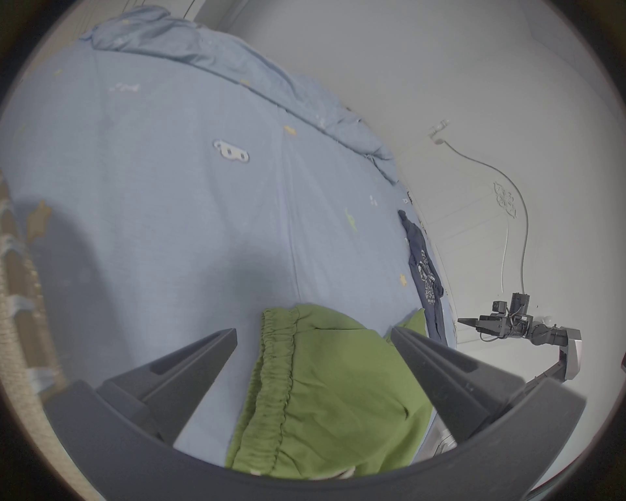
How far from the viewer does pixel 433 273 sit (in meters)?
0.659

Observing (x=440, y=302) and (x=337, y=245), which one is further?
(x=440, y=302)

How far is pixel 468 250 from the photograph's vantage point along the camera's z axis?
2.426 ft

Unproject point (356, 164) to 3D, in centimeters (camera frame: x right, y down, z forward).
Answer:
(14.4, -28.9, 52.1)

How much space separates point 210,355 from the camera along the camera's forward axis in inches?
2.53

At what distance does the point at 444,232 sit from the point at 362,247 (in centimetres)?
88.1

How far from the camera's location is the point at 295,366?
0.408 feet

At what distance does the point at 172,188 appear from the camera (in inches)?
5.00

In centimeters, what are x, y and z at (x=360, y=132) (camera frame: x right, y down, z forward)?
(18.3, -46.6, 57.0)

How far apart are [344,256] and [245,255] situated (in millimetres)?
159

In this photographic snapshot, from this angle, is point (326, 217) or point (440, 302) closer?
point (326, 217)

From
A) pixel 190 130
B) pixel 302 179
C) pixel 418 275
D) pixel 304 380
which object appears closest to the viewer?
pixel 304 380

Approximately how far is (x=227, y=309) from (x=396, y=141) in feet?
5.281

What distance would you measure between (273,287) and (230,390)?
0.332 ft

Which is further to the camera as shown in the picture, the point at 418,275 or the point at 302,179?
the point at 418,275

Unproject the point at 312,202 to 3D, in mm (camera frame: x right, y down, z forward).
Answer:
(-1, -79, 266)

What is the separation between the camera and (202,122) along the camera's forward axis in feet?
0.574

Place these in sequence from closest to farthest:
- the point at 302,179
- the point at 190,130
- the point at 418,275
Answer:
the point at 190,130, the point at 302,179, the point at 418,275

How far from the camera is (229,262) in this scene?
0.472ft

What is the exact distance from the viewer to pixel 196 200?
0.463 ft

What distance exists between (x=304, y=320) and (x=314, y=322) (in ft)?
0.043

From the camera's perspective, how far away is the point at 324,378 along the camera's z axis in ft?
0.439

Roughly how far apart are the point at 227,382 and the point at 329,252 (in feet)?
0.647
